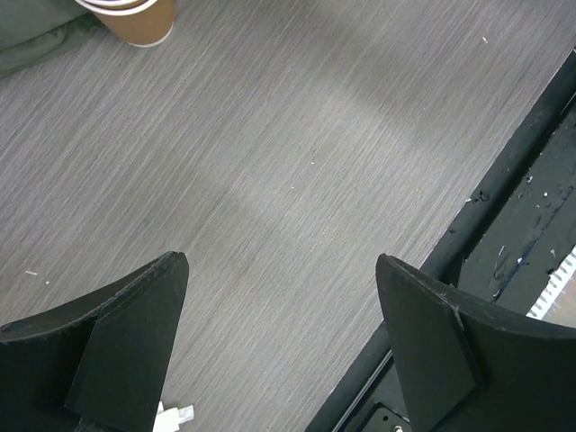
Where along the depth axis is the grey table at pixel (297, 135), counting from the camera in centimeters? Answer in JSON.
Answer:
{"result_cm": 38.0}
Looking at this photo, what's the depth of point (121, 23) in centimeters? Answer in JSON.
Answer:
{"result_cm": 28.7}
is point (88, 160) nearer to camera compared to point (30, 337)
Answer in JSON.
Answer:
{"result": false}
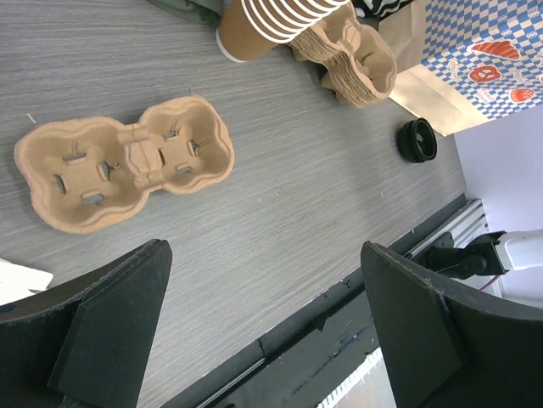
Where along the depth axis is the cardboard cup carrier at pixel (128, 166), counting from the camera in centimeters? Answer in JSON.
Answer:
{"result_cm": 33.4}
Looking at this photo, what's the depth of point (231, 279) in centimeters? Answer in JSON.
Answer:
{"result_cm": 43.6}
is point (488, 343) nearer to camera compared to point (326, 347)
Answer in JSON.
Answer:
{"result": true}
